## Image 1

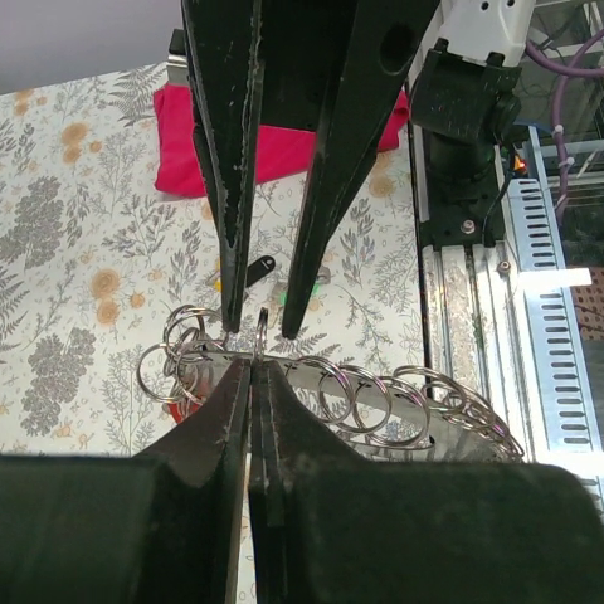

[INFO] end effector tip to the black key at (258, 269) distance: 401 mm
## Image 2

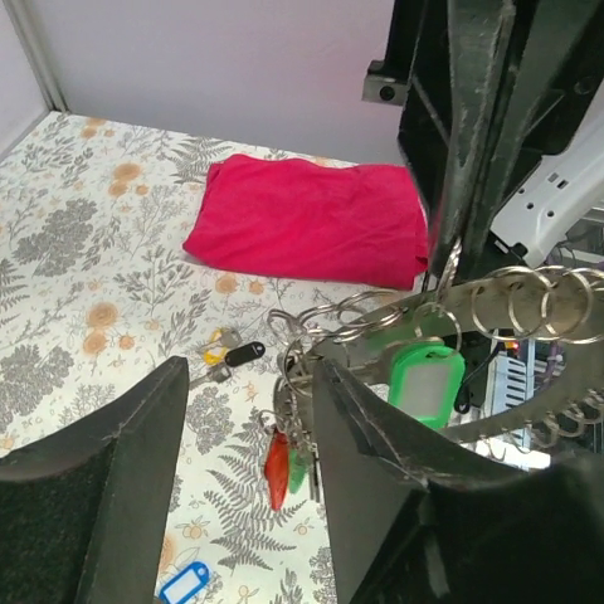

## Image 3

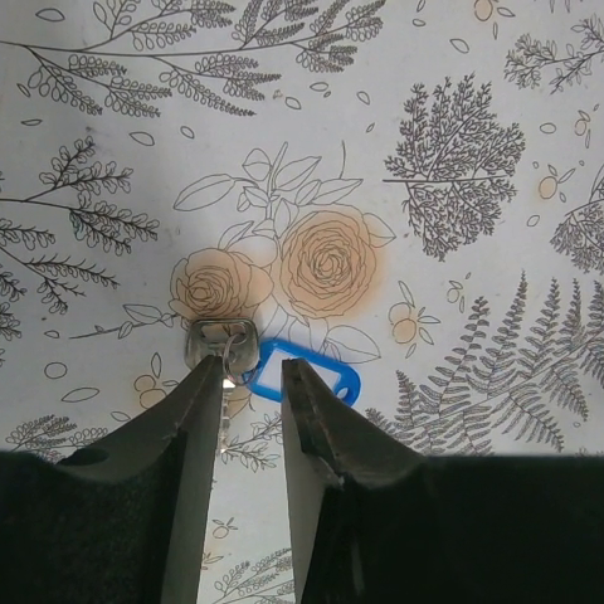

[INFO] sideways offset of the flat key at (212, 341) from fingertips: left: 13 mm
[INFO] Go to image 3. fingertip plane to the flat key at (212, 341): 15 mm
